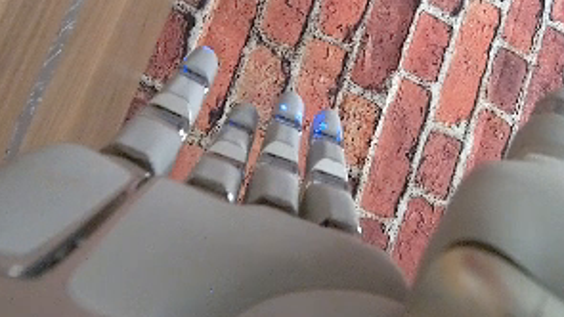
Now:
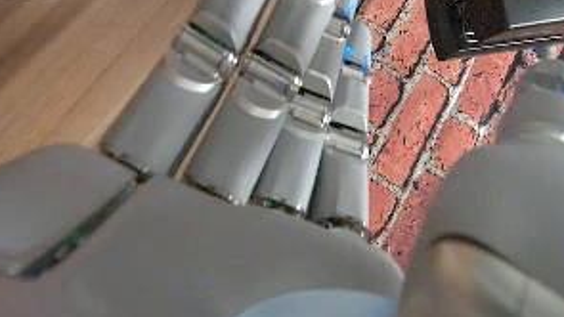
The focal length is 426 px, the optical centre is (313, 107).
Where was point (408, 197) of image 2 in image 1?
out of view
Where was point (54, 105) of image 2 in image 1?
out of view
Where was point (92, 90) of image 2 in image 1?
out of view
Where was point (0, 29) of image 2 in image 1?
out of view
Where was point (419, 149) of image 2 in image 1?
out of view
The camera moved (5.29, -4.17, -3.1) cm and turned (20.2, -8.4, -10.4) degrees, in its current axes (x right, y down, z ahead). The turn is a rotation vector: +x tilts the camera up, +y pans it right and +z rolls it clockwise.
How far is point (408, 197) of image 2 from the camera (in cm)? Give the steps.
Same point in image 1: out of view, so can't triangulate
Estimated depth ≈ 61.7 cm
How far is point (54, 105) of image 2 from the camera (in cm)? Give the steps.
Same point in image 1: out of view, so can't triangulate
Estimated depth ≈ 23.2 cm
